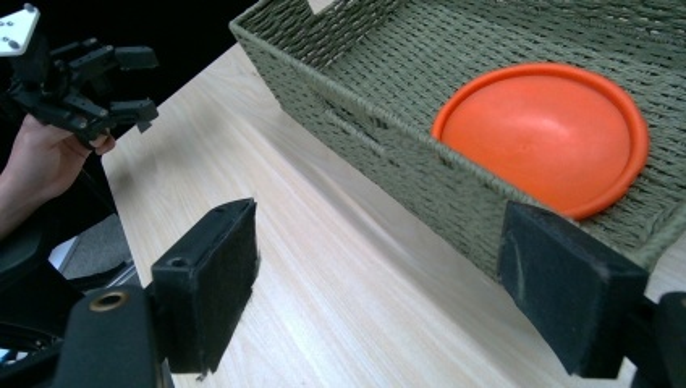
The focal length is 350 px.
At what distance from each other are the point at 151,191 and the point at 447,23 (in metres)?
0.427

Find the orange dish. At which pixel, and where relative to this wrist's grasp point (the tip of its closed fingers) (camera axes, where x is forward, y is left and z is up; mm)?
(541, 133), offset (160, -146, 54)

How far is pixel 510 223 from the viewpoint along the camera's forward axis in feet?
0.310

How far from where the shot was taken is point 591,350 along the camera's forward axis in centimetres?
6.8

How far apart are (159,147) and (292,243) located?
1.007 ft

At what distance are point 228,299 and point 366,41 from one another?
434mm

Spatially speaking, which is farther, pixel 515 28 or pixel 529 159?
pixel 515 28

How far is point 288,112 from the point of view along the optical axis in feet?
1.380

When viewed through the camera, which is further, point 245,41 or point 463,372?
point 245,41

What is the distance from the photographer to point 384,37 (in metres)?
0.440

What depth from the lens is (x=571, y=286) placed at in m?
0.072

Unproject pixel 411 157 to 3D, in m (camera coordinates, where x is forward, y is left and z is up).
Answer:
(0.212, -0.042, 0.022)

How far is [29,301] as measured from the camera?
47.6 cm

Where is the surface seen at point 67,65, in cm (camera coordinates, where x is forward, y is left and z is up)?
(38.6, 30.5, 14.2)

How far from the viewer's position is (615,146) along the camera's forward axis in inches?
9.81

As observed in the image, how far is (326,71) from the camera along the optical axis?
1.462 feet

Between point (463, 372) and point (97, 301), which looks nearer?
point (97, 301)

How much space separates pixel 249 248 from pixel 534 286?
2.78 inches
